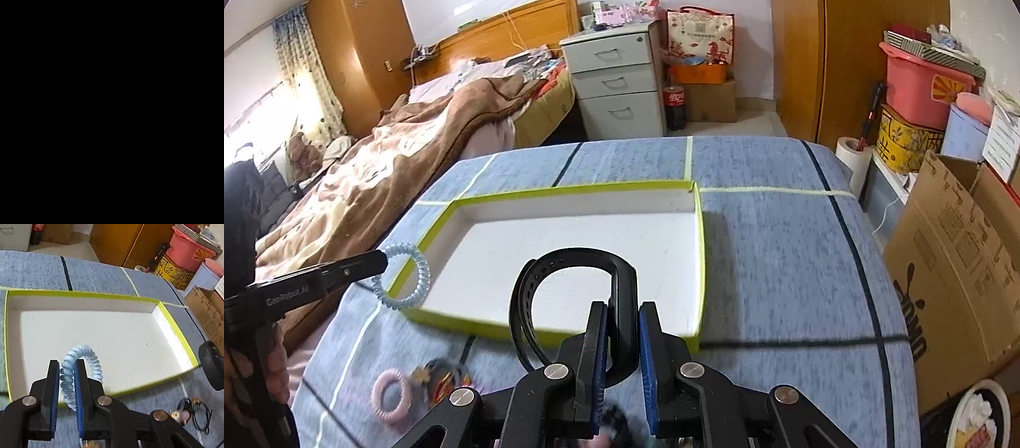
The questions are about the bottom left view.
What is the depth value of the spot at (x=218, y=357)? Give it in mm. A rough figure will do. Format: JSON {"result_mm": 209}
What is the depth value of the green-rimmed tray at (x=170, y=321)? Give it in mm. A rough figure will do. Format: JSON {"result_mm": 333}
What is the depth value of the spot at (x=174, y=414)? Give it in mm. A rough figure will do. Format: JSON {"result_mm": 223}
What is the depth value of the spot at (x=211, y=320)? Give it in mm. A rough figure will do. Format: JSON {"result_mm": 725}
